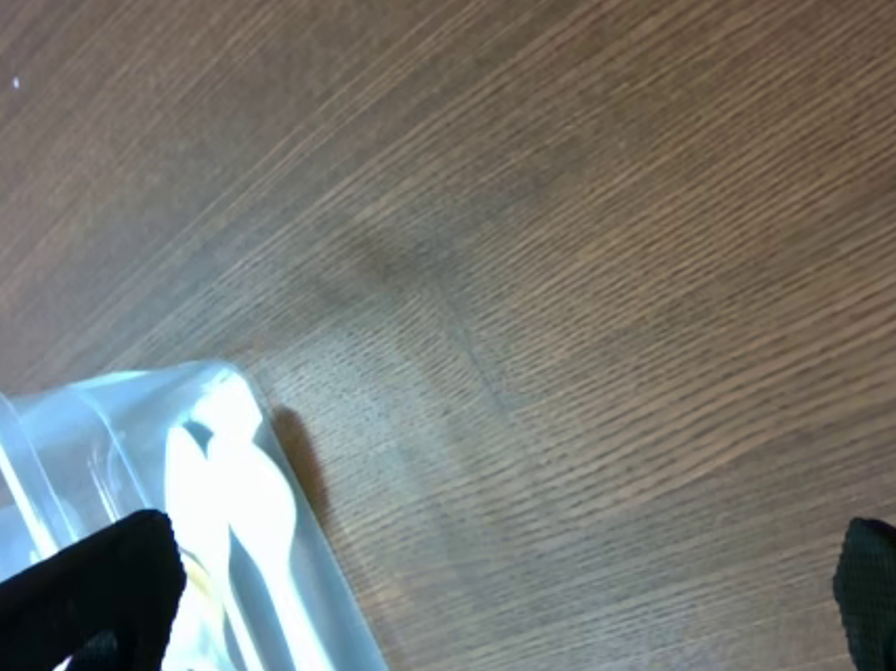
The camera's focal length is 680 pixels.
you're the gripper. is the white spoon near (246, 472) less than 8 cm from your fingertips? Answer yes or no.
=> No.
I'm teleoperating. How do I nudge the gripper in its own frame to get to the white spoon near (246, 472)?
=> Left by 10.3 cm, down by 10.1 cm and forward by 14.1 cm.
